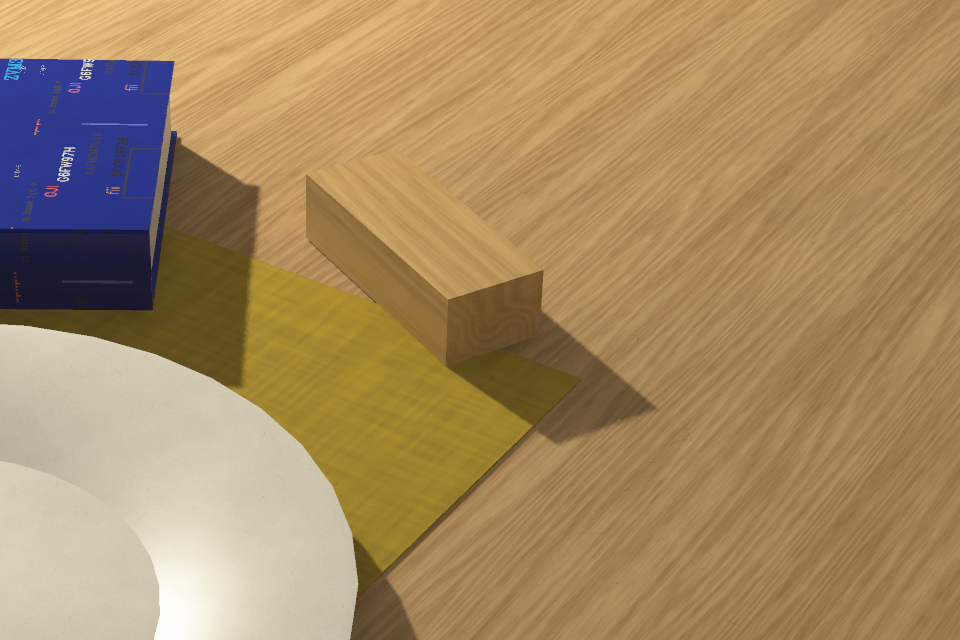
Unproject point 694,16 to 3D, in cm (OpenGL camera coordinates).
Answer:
(8.7, 12.3, -93.2)

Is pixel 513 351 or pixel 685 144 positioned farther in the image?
pixel 685 144

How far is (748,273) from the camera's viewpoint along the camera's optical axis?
2.520ft

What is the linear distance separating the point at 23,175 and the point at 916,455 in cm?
29.6

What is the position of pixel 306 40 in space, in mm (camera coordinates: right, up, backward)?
(-68, 109, -901)

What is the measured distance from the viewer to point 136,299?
731 mm

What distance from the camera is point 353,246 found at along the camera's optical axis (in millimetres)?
746

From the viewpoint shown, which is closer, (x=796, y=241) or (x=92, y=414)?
(x=92, y=414)

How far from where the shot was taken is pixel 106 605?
1.992 feet

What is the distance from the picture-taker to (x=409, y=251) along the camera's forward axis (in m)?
0.723

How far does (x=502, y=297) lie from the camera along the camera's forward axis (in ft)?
2.339

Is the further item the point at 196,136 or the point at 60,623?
the point at 196,136

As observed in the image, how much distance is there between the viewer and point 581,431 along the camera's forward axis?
0.689 meters

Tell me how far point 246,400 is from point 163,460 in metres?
0.032

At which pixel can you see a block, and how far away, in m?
(424,256), 0.721 m

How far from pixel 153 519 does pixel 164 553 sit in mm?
14

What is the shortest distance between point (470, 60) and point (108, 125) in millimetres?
172

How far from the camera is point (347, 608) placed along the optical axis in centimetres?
59.3
